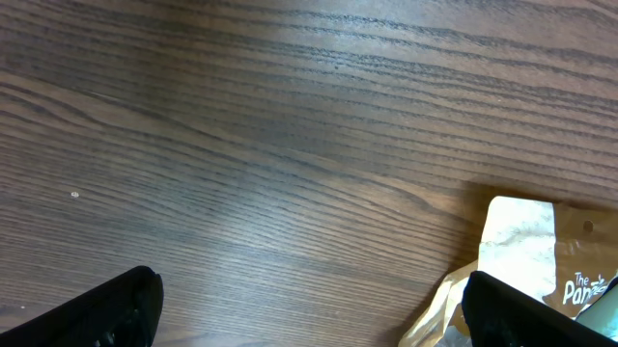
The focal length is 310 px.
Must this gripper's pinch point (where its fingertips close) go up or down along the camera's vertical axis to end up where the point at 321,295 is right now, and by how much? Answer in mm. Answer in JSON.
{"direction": "down", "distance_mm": 56}

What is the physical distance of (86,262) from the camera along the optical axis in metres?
0.20

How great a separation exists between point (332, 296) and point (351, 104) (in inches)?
5.67

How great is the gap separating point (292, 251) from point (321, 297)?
0.05 m

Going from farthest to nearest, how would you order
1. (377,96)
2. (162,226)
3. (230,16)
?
(162,226)
(377,96)
(230,16)

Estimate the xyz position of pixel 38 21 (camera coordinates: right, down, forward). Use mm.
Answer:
(-122, -69, 139)

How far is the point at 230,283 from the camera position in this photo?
21.9 centimetres

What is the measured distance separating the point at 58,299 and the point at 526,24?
32.9cm

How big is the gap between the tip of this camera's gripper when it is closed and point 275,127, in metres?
0.10

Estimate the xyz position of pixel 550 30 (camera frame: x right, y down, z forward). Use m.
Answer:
(0.125, -0.075, 0.161)

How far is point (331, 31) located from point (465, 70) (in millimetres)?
76

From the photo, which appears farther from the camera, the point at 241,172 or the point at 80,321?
the point at 241,172

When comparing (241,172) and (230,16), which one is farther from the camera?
(241,172)

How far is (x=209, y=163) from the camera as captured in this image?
0.581 feet

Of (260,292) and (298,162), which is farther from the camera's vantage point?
(260,292)

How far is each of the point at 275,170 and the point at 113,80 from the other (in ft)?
0.31

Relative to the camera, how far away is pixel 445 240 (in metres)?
0.22

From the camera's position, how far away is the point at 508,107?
0.586ft

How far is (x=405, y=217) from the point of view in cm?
20.7

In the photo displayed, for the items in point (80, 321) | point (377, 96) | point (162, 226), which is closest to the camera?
point (80, 321)

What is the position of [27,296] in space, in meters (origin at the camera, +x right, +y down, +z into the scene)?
(-0.188, 0.082, 0.208)

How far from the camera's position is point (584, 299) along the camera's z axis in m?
0.19

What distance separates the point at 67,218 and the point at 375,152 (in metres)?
0.19

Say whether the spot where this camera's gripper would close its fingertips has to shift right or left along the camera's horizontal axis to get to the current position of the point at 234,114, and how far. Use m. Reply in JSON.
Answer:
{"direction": "left", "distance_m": 0.039}

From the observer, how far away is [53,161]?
168 mm

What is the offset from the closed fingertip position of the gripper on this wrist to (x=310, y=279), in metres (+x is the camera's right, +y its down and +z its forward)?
(0.001, 0.041, 0.128)

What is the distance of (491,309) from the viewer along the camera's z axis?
82 mm
